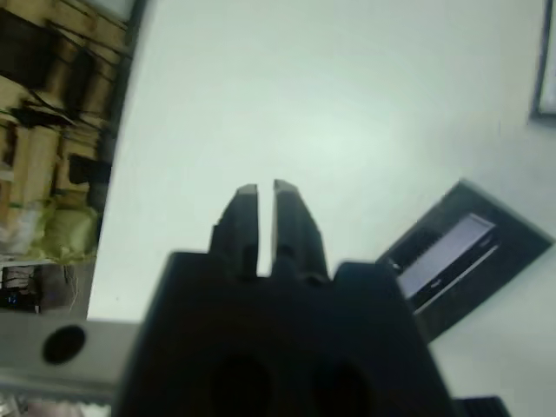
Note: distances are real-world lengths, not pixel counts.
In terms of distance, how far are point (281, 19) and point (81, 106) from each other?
240.0cm

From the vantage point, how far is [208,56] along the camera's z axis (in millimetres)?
352

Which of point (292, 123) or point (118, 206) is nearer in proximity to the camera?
point (292, 123)

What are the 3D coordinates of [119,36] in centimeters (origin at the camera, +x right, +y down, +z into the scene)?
(-140.7, -167.3, 244.2)

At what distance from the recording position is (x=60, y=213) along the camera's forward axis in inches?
79.80

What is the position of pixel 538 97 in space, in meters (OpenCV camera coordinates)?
(0.151, -0.062, 0.135)

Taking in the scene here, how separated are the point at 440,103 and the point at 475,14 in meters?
0.067

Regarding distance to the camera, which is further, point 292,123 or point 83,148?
point 83,148

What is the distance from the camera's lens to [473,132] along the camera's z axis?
168mm

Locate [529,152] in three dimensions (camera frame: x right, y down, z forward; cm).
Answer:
(15.9, -3.5, 14.9)

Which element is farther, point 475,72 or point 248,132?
point 248,132

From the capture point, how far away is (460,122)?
6.81 inches

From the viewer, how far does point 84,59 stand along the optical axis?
1.951 metres

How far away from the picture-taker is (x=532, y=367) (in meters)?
0.140

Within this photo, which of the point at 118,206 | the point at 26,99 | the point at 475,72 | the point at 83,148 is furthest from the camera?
the point at 83,148

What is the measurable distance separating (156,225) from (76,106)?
2277mm

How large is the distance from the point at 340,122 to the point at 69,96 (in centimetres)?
251.5

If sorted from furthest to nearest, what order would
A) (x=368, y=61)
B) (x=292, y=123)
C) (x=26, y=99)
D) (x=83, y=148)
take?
1. (x=83, y=148)
2. (x=26, y=99)
3. (x=292, y=123)
4. (x=368, y=61)

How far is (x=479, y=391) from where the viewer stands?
156 mm

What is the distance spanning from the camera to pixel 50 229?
6.399 feet

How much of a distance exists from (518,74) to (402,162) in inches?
3.32

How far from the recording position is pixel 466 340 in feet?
0.532

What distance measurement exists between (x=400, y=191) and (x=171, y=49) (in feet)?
1.374
